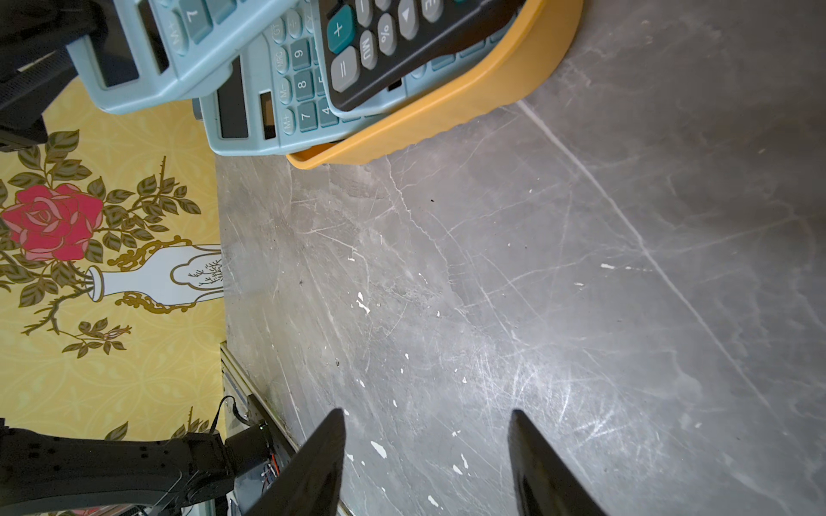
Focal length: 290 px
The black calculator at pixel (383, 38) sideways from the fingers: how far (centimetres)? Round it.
left by 2
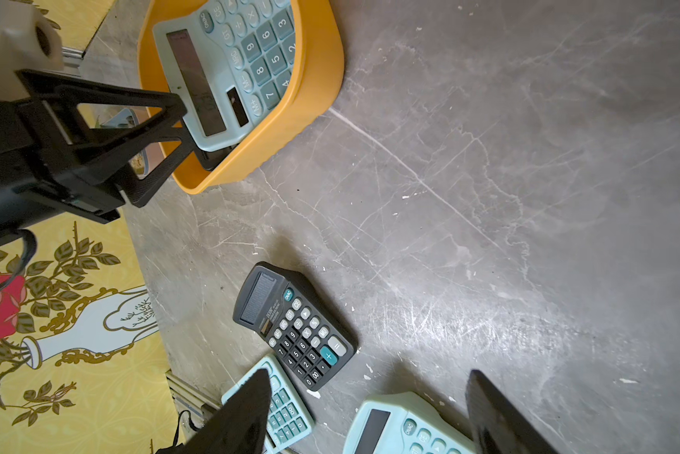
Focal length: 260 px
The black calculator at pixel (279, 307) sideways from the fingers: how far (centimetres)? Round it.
left by 10
